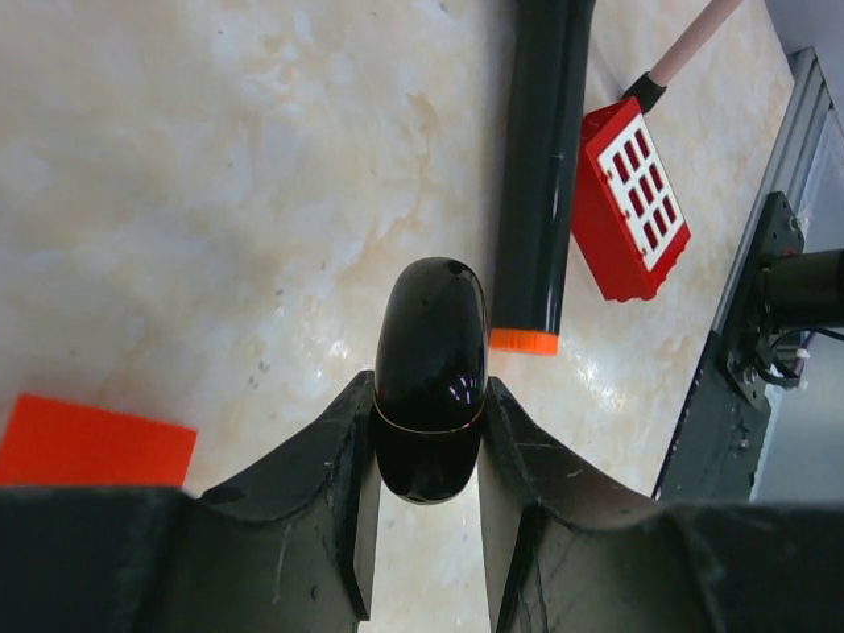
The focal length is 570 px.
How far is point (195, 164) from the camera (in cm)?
19.9
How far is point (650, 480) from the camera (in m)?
0.373
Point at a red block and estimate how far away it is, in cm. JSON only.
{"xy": [74, 445], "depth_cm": 16.2}
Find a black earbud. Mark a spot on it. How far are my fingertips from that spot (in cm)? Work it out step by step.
Where the fingertips would meet: pixel (427, 390), depth ≈ 14.9 cm
Black earbud: pixel (431, 355), depth ≈ 11.2 cm
Forward = object depth - fingertip depth = 11.2 - 14.9 = -3.7 cm
Right of the fingertips ≈ 0.1 cm
Down from the fingertips ≈ -1.2 cm
Distance = √(forward² + right² + down²) = √((-3.7)² + 0.1² + (-1.2)²) = 3.9 cm
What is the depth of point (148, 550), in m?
0.032
